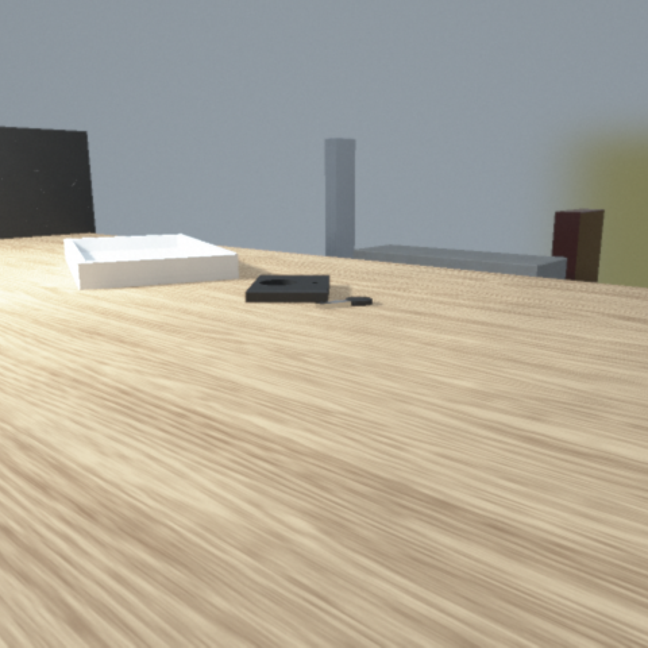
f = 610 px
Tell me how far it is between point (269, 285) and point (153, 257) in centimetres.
24.4
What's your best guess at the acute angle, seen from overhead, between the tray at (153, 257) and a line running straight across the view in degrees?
65
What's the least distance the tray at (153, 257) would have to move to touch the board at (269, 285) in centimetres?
4.3
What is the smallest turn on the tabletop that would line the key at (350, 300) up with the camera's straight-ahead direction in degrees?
73
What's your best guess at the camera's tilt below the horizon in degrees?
13
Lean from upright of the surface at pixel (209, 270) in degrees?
0
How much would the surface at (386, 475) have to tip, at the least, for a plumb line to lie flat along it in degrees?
90
